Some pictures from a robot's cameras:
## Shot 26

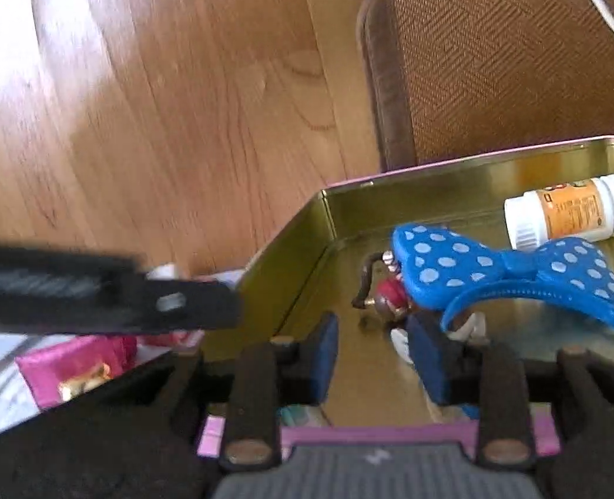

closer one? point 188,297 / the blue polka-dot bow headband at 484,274 Going with point 188,297.
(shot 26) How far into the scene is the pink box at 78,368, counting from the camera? I'd estimate 0.30m.
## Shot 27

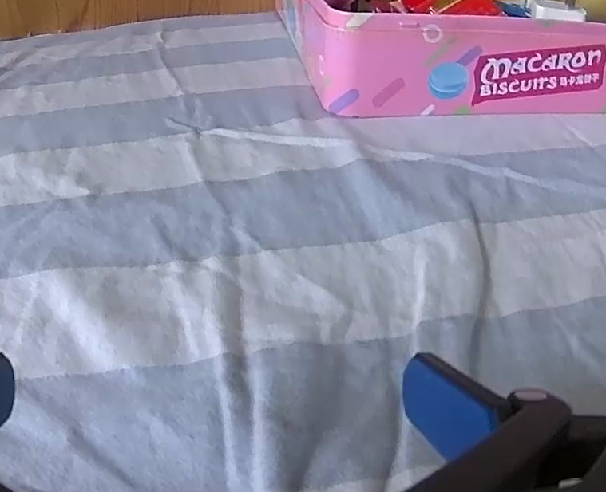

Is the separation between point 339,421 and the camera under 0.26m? Yep.
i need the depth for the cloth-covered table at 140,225 The depth is 0.28m.
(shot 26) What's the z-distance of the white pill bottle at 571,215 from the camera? Maybe 0.28m.
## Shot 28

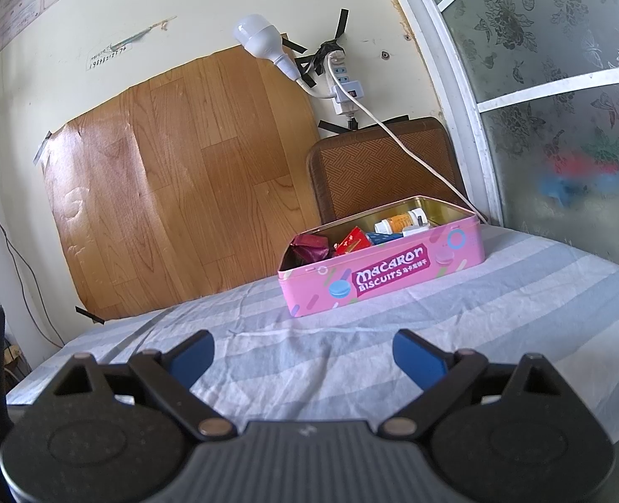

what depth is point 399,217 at Depth: 0.62m.
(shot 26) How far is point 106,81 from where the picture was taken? I'd say 0.42m.
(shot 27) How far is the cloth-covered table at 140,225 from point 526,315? Looks like 0.19m.
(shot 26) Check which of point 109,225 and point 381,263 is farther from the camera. Point 109,225 sits farther back.
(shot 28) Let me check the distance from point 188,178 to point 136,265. Approximately 0.26m.
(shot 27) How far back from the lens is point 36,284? Approximately 0.25m.
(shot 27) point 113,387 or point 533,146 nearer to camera The nearer one is point 113,387.
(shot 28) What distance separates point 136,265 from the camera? Around 0.71m.
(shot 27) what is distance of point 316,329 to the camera That's 0.24m.
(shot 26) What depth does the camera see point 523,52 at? Roughly 0.33m from the viewpoint.
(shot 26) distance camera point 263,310 That's 0.29m.
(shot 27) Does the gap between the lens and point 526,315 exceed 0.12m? Yep.
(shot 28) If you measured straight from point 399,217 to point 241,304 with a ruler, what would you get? Approximately 0.36m.
